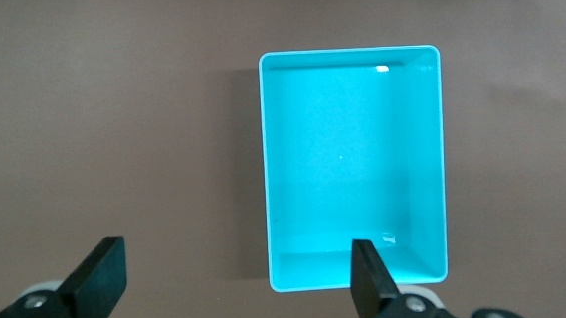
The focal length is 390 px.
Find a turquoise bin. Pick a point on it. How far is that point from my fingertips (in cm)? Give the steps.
Where the fingertips would meet: pixel (241, 247), depth ≈ 16.4 cm
Turquoise bin: pixel (354, 135), depth ≈ 61.0 cm
Ahead = object depth - fingertip depth = 61.0 - 16.4 = 44.6 cm
Right of the fingertips ≈ 15.0 cm
Down from the fingertips ≈ -1.6 cm
Straight-line distance = sqrt(ahead^2 + right^2 + down^2) = sqrt(44.6^2 + 15.0^2 + (-1.6)^2) = 47.1 cm
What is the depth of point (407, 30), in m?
0.61
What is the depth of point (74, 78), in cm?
60.5
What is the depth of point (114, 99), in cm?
60.6
